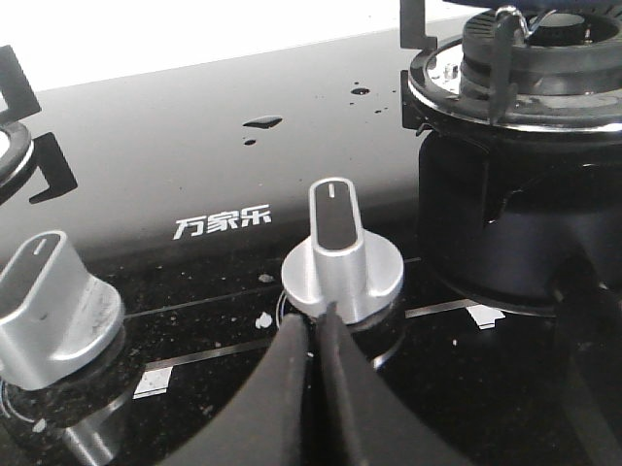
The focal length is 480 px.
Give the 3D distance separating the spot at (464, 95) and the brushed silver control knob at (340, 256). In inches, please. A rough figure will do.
approximately 8 in
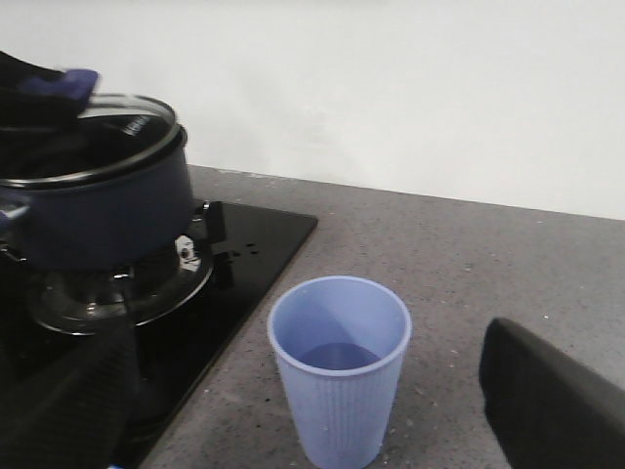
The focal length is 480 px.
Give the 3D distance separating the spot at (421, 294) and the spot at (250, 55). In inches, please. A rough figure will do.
approximately 14 in
